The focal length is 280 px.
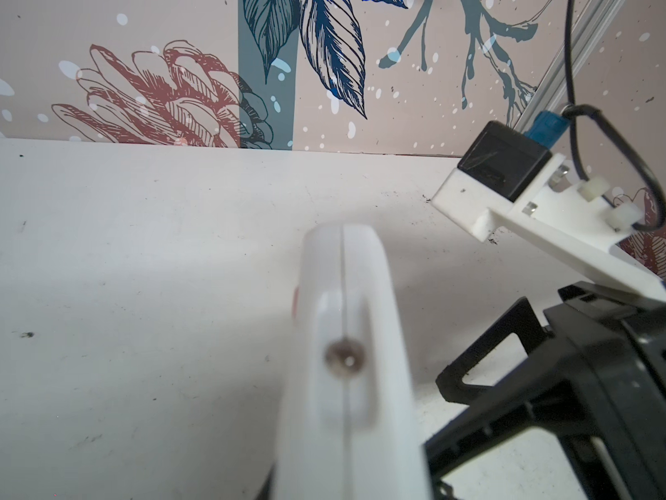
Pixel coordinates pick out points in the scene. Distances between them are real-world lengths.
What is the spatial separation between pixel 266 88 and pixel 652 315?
0.471 m

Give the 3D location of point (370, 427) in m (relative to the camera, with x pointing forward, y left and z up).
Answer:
(0.064, -0.009, -0.037)

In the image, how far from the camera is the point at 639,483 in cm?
6.1

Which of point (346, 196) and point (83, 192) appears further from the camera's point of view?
point (346, 196)

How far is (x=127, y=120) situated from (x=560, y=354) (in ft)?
1.645

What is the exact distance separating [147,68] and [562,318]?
18.94 inches

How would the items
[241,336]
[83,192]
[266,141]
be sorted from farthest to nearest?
[266,141] > [83,192] > [241,336]

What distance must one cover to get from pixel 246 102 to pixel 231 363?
0.366m

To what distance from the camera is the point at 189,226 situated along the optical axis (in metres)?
0.296

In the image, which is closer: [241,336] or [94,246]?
[241,336]

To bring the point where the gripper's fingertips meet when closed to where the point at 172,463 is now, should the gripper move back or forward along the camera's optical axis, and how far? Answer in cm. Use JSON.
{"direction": "forward", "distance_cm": 7.1}

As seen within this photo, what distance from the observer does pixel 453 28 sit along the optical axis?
0.473 meters

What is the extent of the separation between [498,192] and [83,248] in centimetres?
31.7

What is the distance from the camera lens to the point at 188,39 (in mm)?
362

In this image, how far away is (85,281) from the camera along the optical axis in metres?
0.230

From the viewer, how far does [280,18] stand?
38.3 centimetres

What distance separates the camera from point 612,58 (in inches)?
20.17

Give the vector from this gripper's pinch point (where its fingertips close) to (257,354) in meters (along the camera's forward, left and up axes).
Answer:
(0.124, 0.060, -0.025)

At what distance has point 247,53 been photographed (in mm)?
393

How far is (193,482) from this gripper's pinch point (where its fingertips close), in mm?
127

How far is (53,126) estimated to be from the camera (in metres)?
0.364

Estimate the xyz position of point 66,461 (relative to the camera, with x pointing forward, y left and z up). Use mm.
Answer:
(158, 142, -106)

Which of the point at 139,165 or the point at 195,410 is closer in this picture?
the point at 195,410

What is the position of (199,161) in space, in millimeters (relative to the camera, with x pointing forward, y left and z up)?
(379, 177, 111)

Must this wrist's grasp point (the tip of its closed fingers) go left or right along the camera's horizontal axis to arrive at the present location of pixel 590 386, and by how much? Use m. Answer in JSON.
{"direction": "right", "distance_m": 0.059}

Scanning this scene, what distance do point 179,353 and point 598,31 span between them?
0.847 metres

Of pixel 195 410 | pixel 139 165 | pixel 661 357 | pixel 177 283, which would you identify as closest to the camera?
pixel 661 357
